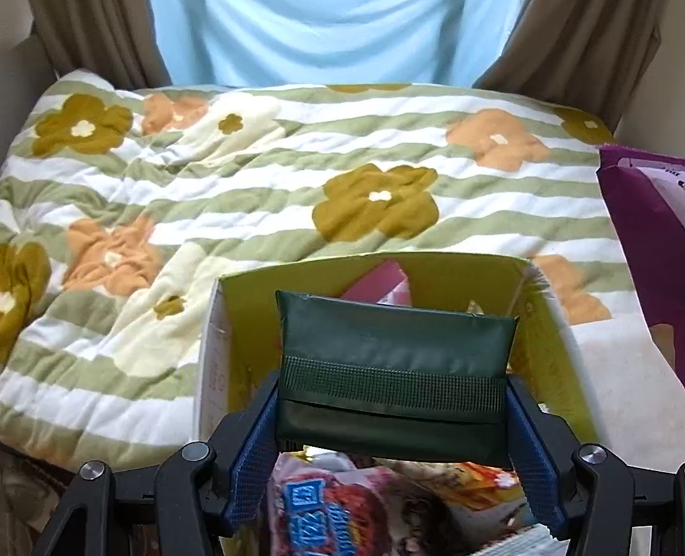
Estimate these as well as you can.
Estimate the distance between the camera and the flat dark-green foil pouch near (396, 374). Use centimetres. Answer in JSON.
=> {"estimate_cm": 10.6}
Quick one: depth of the point at (577, 226)? Use centimetres. Answer in JSON.
=> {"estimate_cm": 72.7}
Guess how far the point at (336, 524) is from the lens. Use centimetres. Answer in JSON.
=> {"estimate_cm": 16.9}
What is the distance between the camera and the yellow-green cardboard box near (557, 337)? Use centimetres. Answer in JSON.
=> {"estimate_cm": 24.4}
Need the camera-distance difference: the point at (681, 90) minus the point at (367, 323). Use centimetres. Answer in JSON.
=> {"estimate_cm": 61.3}
Which is closer: the point at (238, 181), the point at (269, 92)? Answer in JSON.
=> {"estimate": "point at (238, 181)"}
what is distance of the point at (669, 199) to the camera
Use centimetres. Answer in JSON.
=> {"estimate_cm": 9.6}
